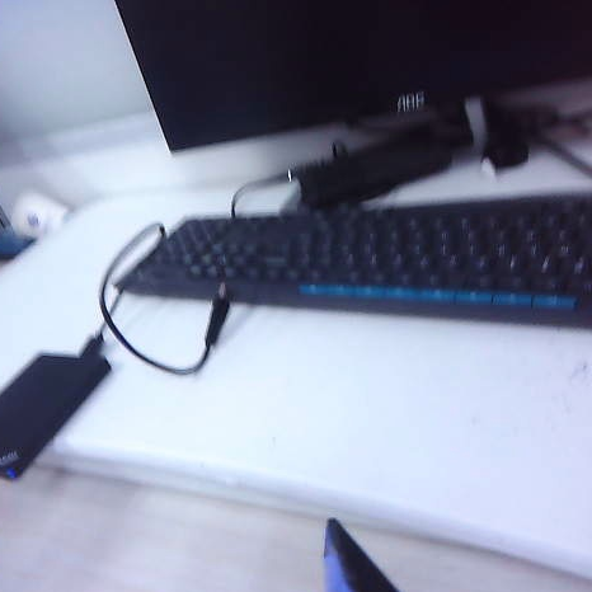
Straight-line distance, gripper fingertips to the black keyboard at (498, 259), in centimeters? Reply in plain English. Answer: The Euclidean distance from the gripper fingertips to the black keyboard at (498, 259) is 36.4 cm.
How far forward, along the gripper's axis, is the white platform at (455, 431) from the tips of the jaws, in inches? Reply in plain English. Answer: Only counting the approach direction, the white platform at (455, 431) is forward of the fingertip plane by 6.8 in.
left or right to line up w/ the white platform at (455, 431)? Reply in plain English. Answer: Aligning the TCP with the white platform at (455, 431) requires a shift to the right.
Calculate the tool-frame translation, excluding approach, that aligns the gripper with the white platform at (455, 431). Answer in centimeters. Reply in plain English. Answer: The in-plane displacement from the gripper axis to the white platform at (455, 431) amounts to 13.6 cm to the right and 14.1 cm down.
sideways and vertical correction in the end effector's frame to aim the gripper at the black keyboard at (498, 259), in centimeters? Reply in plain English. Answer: The in-plane displacement from the gripper axis to the black keyboard at (498, 259) amounts to 19.5 cm to the right and 9.8 cm down.
